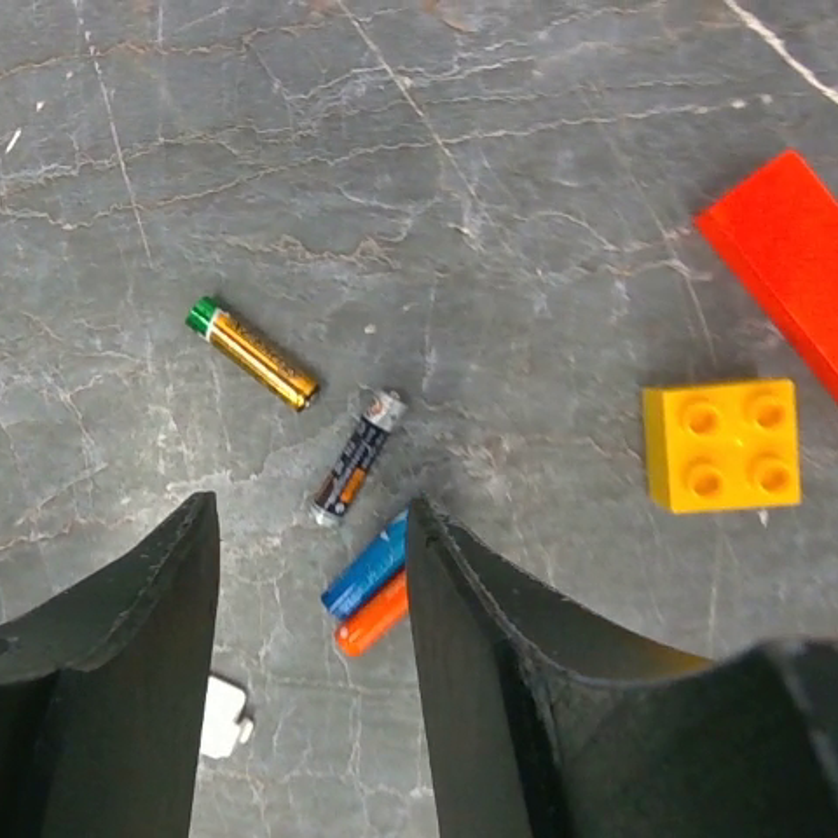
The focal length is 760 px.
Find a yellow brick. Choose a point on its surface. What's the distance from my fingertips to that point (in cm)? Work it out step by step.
Where the fingertips would meet: at (312, 506), depth ≈ 15.0 cm
Yellow brick: at (718, 428), depth ≈ 18.6 cm
Forward = object depth − fingertip depth = 18.6 − 15.0 = 3.6 cm
Right of the fingertips ≈ 10.0 cm
Down from the fingertips ≈ -1.5 cm
Straight-line distance = √(forward² + right² + down²) = √(3.6² + 10.0² + (-1.5)²) = 10.7 cm
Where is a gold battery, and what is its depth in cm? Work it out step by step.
Location: (219, 327)
Opposite edges: (194, 306), (312, 399)
Apparent size = √((312 − 194)² + (399 − 306)²) = 150 px
True size ≈ 4.3 cm
Depth = focal length × true size ÷ apparent size = 760 × 4.3 ÷ 150 = 21.8 cm
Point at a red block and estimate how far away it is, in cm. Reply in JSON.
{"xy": [784, 236], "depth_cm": 18.9}
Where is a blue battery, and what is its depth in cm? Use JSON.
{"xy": [377, 563], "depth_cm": 21.3}
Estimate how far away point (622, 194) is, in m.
0.205
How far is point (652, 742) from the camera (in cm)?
4.4
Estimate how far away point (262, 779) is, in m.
0.234
